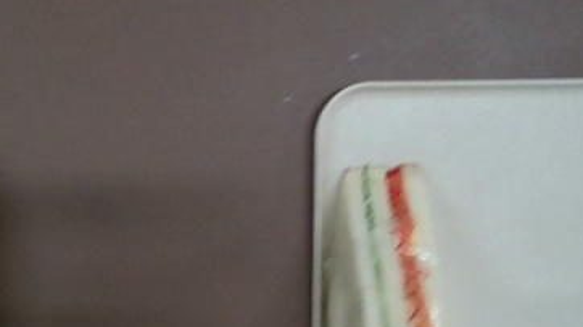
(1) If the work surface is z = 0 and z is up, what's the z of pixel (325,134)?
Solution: Approx. 0.0 centimeters.
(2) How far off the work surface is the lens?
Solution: Approx. 42.7 centimeters.
